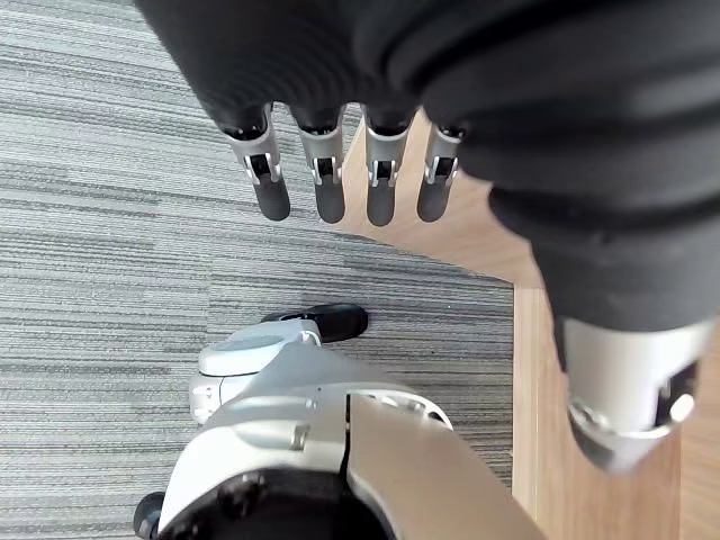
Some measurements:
[request] Estimate the distance between the camera and the spot at [34, 120].
A) 99.5 centimeters
B) 54.5 centimeters
[reply] B)
[request] Of the spot at [288, 492] and the spot at [52, 494], which is a longer way from the camera?
A) the spot at [288, 492]
B) the spot at [52, 494]
[reply] B)
[request] Tell me the distance from the camera to the spot at [106, 74].
A) 121.7 centimeters
B) 57.5 centimeters
C) 27.2 centimeters
D) 257.7 centimeters
[reply] B)
[request] From the camera, how far is the spot at [421, 383]?
A) 46.2 centimeters
B) 66.5 centimeters
C) 32.1 centimeters
D) 95.8 centimeters
[reply] B)
[request] the depth at the spot at [268, 270]?
A) 30.4 centimeters
B) 61.3 centimeters
[reply] B)
